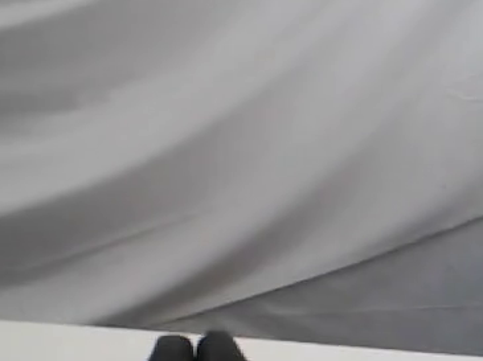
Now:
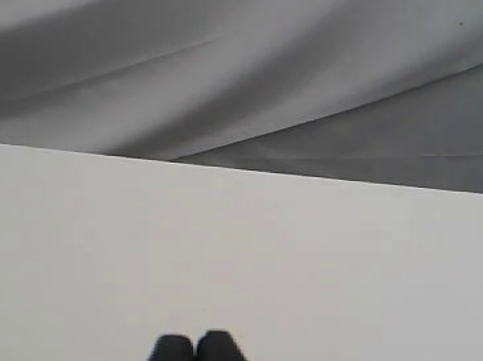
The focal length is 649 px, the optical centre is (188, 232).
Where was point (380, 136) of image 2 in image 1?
[379, 290]
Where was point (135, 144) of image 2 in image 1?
[143, 305]
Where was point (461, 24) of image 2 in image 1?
[443, 186]
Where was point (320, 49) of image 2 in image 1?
[314, 212]
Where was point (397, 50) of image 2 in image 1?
[387, 211]
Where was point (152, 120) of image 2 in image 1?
[158, 283]
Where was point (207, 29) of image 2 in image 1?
[207, 198]
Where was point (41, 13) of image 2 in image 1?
[54, 191]
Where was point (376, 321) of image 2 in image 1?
out of view
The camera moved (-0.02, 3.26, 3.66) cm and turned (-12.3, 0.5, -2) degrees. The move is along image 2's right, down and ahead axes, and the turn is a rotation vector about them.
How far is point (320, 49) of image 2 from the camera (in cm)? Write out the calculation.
Same point in image 1: (314, 212)
Lens distortion: small
Without the rotation = (314, 212) rotated by (12.3, -0.5, 2) degrees = (315, 74)
Disparity in y = 74 - 49 = 25 px
Pixels from centre = 74 - 232 = -158 px
Depth = (focal length * move down - pixels from centre * move ahead) / disparity = (649 * 3.26 - (-158) * 3.66) / 25 = (2115.74 - (-578.28)) / 25 = 2694.02 / 25 = 107.8 cm
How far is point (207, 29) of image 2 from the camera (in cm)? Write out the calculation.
Same point in image 1: (207, 198)
Lens distortion: small
Without the rotation = (207, 198) rotated by (12.3, -0.5, 2) degrees = (206, 55)
Disparity in y = 55 - 29 = 26 px
Pixels from centre = 55 - 232 = -177 px
Depth = (focal length * move down - pixels from centre * move ahead) / disparity = (649 * 3.26 - (-177) * 3.66) / 26 = (2115.74 - (-647.82)) / 26 = 2763.56 / 26 = 106.3 cm
